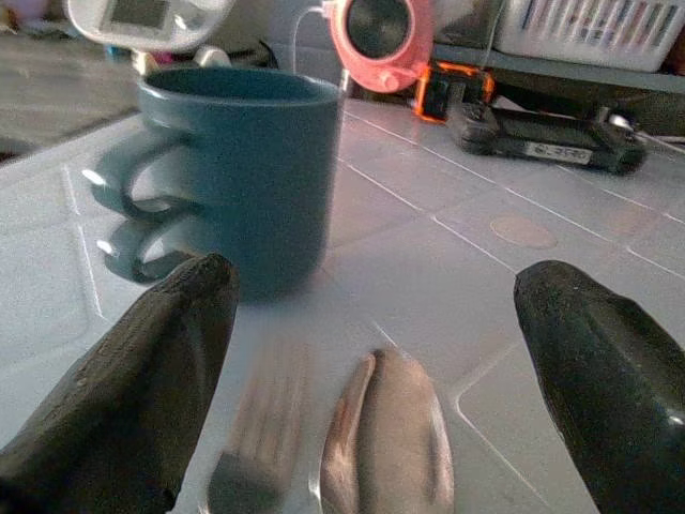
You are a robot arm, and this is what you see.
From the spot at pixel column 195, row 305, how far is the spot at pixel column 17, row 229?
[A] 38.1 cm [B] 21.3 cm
B

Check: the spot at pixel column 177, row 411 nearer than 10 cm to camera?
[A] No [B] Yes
B

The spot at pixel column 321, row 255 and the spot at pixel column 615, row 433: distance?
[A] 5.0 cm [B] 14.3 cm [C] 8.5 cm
B

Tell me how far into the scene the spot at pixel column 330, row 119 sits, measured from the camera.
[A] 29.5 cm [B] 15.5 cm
B

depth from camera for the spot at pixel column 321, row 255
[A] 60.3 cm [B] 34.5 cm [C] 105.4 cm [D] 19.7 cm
D

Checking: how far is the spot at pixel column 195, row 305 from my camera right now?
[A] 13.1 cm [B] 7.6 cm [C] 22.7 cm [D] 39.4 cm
B

